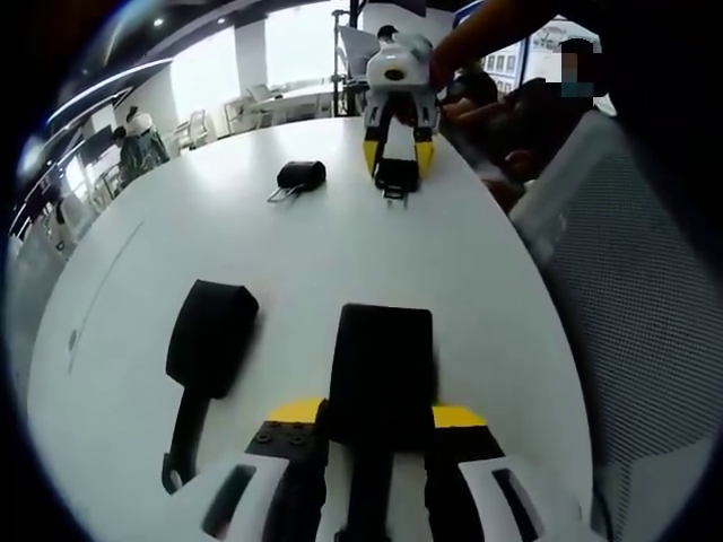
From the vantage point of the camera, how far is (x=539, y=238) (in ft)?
0.69

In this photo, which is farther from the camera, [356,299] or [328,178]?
[328,178]

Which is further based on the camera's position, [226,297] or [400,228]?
[400,228]

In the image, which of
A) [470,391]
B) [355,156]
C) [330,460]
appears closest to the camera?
[330,460]

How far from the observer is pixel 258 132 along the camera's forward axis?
1.642ft

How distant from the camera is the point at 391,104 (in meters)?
0.26

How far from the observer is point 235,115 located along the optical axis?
2698mm

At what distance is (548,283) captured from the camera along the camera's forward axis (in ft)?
0.64

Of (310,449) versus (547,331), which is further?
(547,331)

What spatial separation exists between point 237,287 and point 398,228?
0.484ft

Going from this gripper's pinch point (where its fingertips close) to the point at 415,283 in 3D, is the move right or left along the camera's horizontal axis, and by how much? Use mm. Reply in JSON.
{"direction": "right", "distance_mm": 28}

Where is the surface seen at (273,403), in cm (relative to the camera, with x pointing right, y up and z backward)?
(-6.0, -7.0, -12.4)

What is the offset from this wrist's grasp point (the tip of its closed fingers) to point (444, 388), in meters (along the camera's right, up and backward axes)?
(0.040, -0.003, -0.016)

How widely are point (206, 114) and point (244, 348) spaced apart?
14.318 feet

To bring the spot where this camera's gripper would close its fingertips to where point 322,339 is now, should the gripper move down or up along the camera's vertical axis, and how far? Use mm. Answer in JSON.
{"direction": "up", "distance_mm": 25}

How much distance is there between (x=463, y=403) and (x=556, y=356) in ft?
0.29

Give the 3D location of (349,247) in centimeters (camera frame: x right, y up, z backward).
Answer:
(-2.0, 3.4, -20.2)

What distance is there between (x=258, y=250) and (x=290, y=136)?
0.39 metres

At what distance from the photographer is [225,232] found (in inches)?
8.75

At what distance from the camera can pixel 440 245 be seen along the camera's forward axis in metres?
0.20

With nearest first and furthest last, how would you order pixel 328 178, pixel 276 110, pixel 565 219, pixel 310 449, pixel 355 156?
pixel 310 449, pixel 565 219, pixel 328 178, pixel 355 156, pixel 276 110

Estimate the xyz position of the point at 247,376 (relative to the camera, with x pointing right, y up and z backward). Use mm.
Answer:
(-81, -58, -133)

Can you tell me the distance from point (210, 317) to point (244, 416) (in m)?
0.07

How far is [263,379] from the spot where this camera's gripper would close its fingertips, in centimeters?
7.4

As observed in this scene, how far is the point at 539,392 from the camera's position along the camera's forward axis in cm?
12.4

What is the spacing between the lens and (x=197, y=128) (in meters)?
2.31

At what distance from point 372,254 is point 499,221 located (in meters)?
0.15
